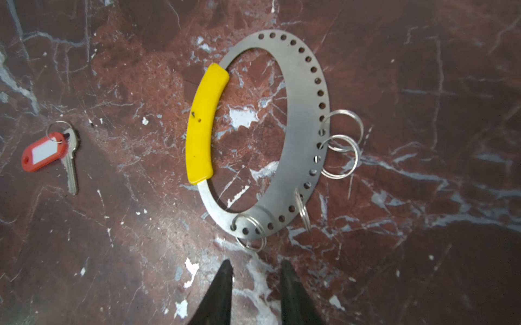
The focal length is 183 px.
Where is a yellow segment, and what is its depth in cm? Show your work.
Location: (201, 123)
Opposite edges: (194, 184), (215, 63)
Apparent size = √((215 - 194)² + (184 - 63)²) = 123 px
Physical size ≈ 8.2 cm
Depth = focal length · physical size / apparent size = 183 · 8.2 / 123 = 12.2 cm
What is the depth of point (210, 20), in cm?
14.4
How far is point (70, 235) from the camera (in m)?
0.142
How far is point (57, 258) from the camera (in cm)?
14.2
